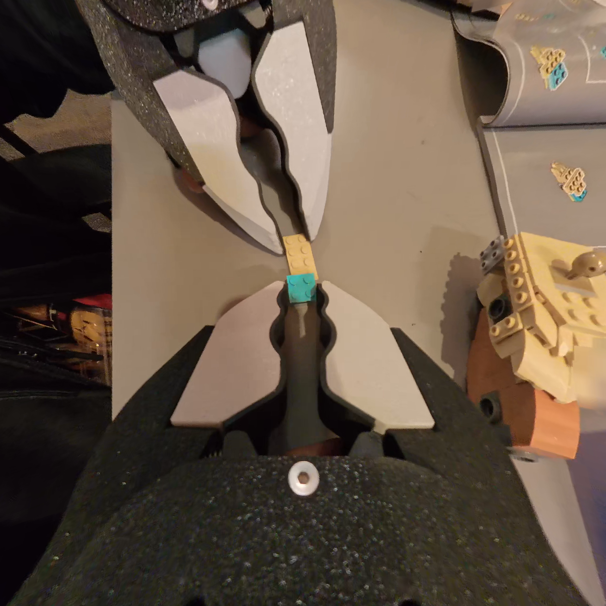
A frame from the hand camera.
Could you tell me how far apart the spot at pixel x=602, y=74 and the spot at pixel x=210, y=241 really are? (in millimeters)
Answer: roughly 261 mm
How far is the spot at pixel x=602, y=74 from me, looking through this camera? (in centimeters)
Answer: Around 15.3 cm.
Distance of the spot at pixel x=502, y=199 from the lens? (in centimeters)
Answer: The depth is 16.8 cm.
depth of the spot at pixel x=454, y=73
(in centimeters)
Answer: Depth: 19.9 cm.
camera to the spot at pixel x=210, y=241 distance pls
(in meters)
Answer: Somewhere near 0.168 m.
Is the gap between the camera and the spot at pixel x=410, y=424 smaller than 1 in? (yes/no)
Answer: no
